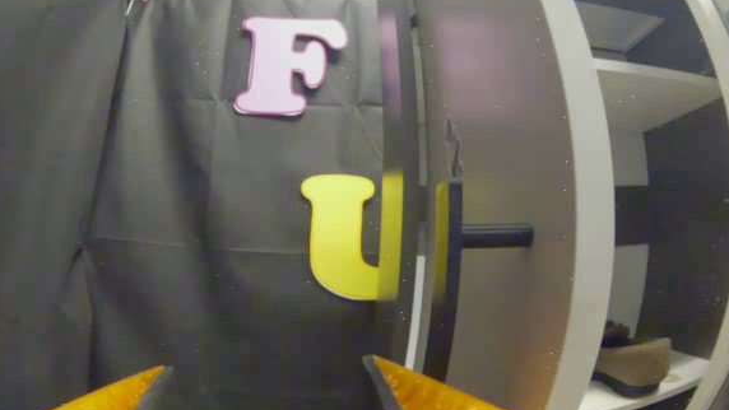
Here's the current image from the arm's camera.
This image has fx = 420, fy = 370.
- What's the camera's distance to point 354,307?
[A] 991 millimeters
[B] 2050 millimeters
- A
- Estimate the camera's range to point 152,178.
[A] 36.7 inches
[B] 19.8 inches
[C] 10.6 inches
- A
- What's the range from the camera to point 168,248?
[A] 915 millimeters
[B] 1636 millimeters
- A
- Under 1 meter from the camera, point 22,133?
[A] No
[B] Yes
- B
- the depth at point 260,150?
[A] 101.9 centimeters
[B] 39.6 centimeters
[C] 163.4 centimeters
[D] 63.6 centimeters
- A
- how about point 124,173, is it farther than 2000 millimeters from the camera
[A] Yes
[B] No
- B
